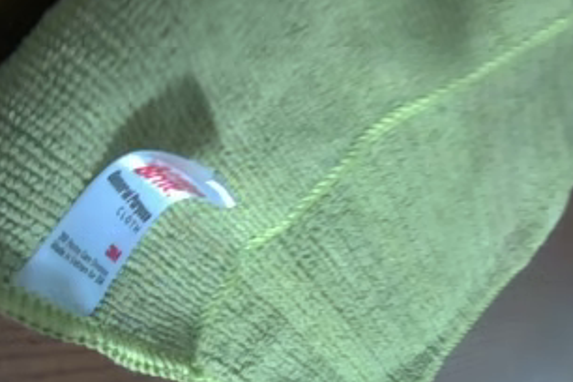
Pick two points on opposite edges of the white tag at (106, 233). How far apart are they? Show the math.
Physical size ~ 3.5 cm
Endpoints: (31, 291), (198, 164)
Apparent size = sqrt((198 - 31)**2 + (291 - 164)**2) = 210 px
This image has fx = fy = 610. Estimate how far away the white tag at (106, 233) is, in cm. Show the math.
Depth = focal length * physical size / apparent size = 610 * 3.5 / 210 = 10.2 cm
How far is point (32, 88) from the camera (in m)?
0.090
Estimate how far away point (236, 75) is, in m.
0.118
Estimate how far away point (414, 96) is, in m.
0.156
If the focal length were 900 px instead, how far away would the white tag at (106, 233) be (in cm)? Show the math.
Depth = focal length * physical size / apparent size = 900 * 3.5 / 210 = 15.0 cm
